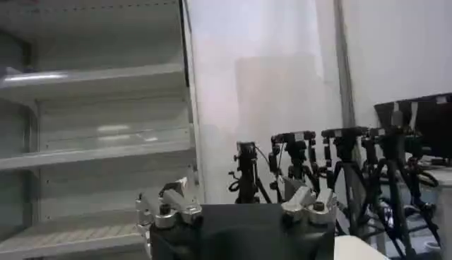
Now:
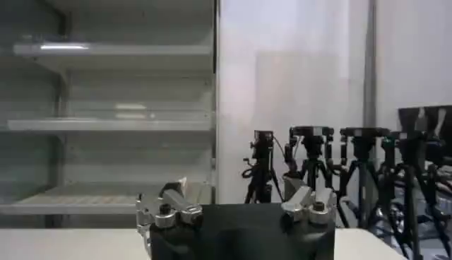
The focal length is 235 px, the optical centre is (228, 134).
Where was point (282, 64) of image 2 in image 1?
[258, 73]
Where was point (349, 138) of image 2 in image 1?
[331, 139]
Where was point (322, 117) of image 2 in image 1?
[303, 121]
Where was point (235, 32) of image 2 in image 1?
[208, 46]
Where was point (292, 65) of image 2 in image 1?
[267, 73]
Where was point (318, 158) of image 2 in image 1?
[303, 163]
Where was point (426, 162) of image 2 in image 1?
[406, 155]
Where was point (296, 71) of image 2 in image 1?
[273, 78]
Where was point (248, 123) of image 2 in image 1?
[231, 136]
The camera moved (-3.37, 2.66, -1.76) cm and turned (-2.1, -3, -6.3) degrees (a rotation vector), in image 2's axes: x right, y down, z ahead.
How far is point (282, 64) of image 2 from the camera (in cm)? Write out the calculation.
Match in image 1: (258, 73)
Lens distortion: small
Without the rotation = (258, 73) rotated by (2.1, 3, 6.3) degrees = (278, 68)
Parallax in x = 278 - 282 = -4 px, too small to triangulate
Estimated depth ~ 161.7 cm
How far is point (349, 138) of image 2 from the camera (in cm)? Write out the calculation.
Match in image 1: (331, 139)
Lens distortion: small
Without the rotation = (331, 139) rotated by (2.1, 3, 6.3) degrees = (345, 143)
Parallax in y = 143 - 138 = 5 px, too small to triangulate
Estimated depth ~ 131.8 cm
